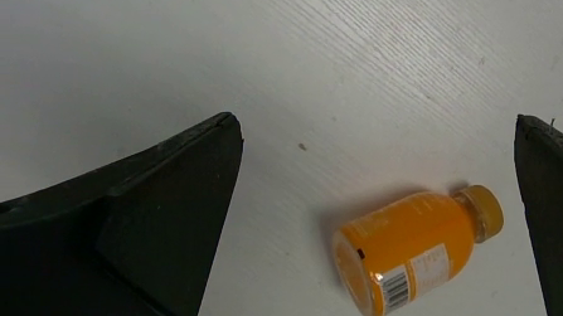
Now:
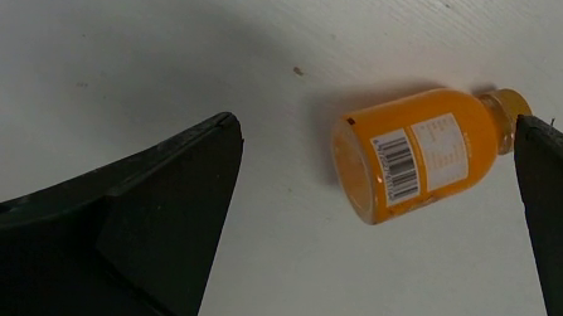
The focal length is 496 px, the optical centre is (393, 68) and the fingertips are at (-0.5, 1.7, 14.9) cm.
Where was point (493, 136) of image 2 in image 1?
[468, 229]
